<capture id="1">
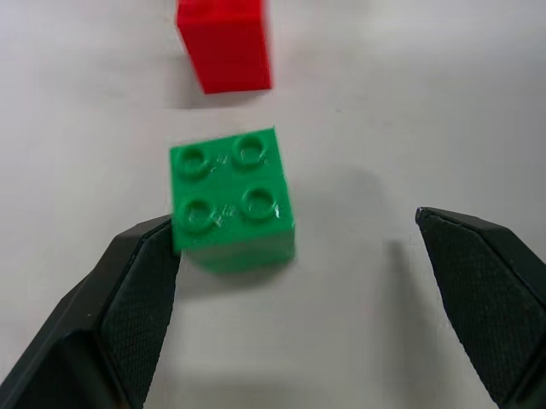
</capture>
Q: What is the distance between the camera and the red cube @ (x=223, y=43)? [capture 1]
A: 117 millimeters
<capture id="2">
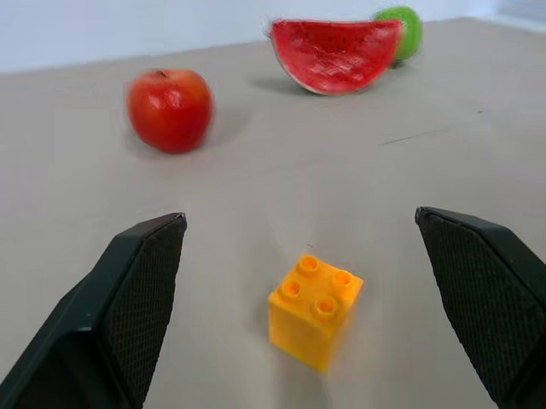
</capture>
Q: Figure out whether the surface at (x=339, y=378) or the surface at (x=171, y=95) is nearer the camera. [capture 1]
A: the surface at (x=339, y=378)
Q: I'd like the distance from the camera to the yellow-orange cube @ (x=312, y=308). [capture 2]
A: 134 millimeters
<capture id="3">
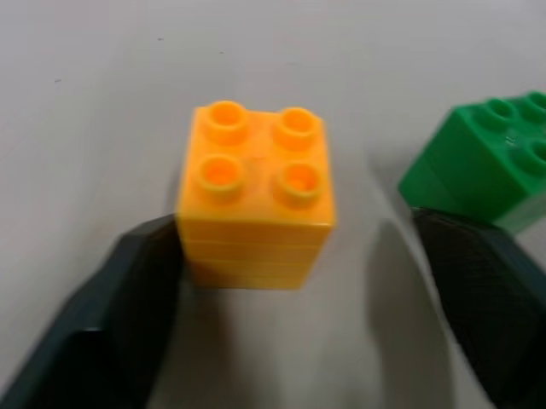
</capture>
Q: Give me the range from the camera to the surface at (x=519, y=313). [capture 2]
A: 61 millimeters
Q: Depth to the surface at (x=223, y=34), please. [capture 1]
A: 114 millimeters
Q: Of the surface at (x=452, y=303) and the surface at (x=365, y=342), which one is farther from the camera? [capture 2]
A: the surface at (x=365, y=342)
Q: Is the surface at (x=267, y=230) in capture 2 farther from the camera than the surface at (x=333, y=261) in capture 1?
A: yep
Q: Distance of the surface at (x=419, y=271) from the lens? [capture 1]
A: 109 millimeters
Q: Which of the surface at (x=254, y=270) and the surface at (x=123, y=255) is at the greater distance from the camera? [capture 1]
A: the surface at (x=254, y=270)
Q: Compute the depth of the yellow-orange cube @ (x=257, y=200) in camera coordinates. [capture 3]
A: 69 millimeters
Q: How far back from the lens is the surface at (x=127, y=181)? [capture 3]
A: 113 millimeters
